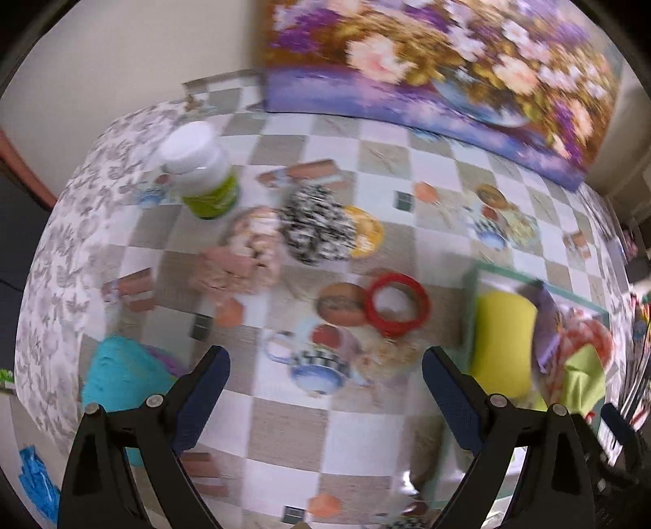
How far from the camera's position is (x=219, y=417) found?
185 millimetres

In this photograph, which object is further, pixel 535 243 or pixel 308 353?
pixel 535 243

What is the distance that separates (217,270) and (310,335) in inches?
3.96

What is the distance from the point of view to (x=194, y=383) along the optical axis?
0.078m

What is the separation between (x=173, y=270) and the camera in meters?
0.229

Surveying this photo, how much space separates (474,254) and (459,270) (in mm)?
32

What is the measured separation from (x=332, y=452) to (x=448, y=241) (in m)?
0.235

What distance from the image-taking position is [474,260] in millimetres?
234

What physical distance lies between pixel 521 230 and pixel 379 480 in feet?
1.086

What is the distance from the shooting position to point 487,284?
219 mm

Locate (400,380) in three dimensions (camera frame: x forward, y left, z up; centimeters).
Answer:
(19.8, -6.6, -8.7)

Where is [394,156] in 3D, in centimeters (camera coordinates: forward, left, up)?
(27.7, -8.8, 15.4)

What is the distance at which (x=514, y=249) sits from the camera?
0.238 meters

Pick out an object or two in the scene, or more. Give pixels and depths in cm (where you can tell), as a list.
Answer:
- red tape ring (397, 303)
- white-and-green bottle (202, 175): 17.7 cm
- black-and-white scrunchie (317, 228): 20.1 cm
- pink scrunchie (240, 261): 20.7 cm
- yellow disc (366, 236): 22.2 cm
- teal box (453, 469): 16.3 cm

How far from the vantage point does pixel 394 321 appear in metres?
0.215

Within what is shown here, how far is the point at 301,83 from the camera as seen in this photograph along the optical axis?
26.6 cm

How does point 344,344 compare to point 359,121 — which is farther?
point 359,121

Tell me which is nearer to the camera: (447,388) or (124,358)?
(447,388)
